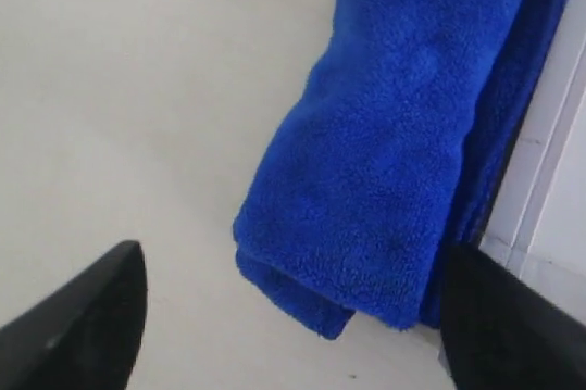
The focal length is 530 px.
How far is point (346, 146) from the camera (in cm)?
16.7
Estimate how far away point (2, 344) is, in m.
0.075
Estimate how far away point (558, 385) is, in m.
0.073
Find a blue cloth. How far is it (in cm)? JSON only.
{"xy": [410, 105], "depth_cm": 16.1}
